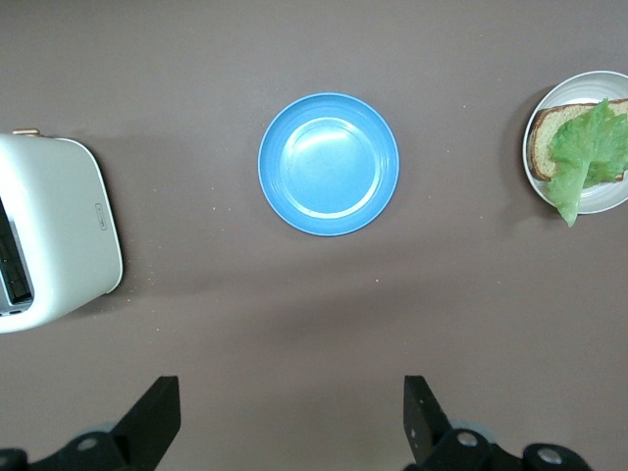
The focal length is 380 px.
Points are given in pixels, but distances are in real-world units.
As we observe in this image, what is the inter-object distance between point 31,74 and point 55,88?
0.035m

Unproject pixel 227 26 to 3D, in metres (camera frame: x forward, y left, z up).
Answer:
(0.525, 0.125, 0.297)

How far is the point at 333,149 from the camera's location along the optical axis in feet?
1.804

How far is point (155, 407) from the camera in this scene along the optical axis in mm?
128

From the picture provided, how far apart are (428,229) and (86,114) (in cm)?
52.8

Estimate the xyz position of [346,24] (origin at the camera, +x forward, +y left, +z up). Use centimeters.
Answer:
(52.8, -4.1, 30.1)

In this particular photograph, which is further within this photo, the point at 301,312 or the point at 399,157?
the point at 301,312

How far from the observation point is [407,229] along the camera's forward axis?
1.898 feet

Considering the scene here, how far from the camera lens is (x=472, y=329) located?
60.8 centimetres

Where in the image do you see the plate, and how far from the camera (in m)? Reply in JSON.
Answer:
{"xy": [581, 90], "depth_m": 0.545}

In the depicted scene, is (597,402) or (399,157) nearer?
(399,157)

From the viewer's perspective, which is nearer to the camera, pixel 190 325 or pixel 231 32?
pixel 231 32

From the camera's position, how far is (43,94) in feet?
1.761

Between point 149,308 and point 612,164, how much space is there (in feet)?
2.338

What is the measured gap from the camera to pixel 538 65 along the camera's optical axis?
0.542 metres

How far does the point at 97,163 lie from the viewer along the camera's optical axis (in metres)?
0.555

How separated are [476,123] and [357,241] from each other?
0.246 metres

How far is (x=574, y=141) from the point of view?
523 millimetres
